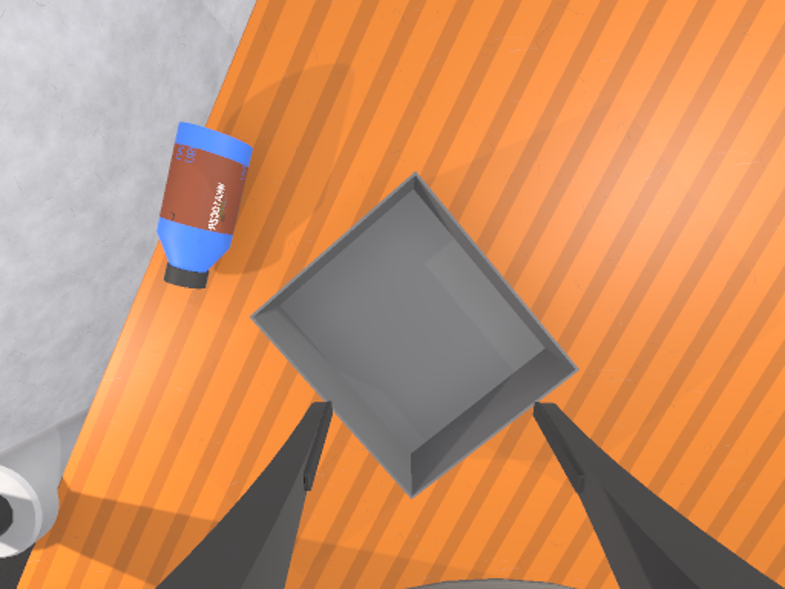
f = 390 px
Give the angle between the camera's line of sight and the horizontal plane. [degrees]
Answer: 83 deg
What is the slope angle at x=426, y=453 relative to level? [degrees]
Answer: 89 deg
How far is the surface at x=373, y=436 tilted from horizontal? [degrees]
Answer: 90 deg
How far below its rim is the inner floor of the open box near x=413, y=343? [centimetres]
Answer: 6 centimeters
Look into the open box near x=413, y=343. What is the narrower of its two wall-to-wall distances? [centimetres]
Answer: 15 centimeters
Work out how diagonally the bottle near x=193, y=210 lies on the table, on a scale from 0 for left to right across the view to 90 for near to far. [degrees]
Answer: 74 deg
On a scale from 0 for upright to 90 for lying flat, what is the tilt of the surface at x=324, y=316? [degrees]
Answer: 90 deg
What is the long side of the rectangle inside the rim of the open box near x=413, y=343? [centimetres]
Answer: 17 centimeters
